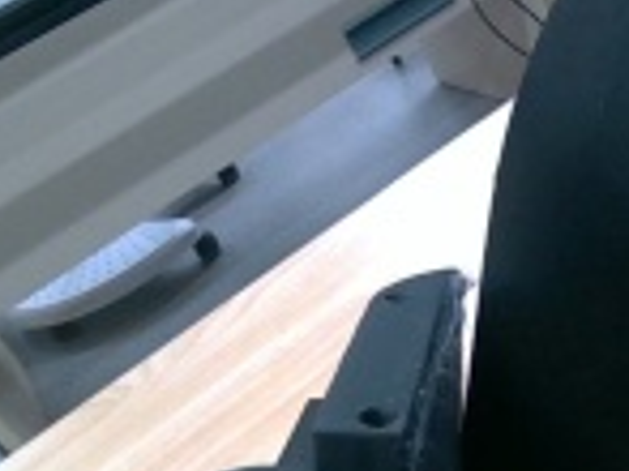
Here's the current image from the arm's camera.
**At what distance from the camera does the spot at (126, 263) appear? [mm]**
1970 millimeters

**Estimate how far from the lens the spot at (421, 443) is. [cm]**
7.7 centimeters

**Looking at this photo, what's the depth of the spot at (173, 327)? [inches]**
74.4 inches

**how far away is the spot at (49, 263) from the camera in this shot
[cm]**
151.7 centimeters

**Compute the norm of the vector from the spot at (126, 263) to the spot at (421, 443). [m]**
1.928 meters

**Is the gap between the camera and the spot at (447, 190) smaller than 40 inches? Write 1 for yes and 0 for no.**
1

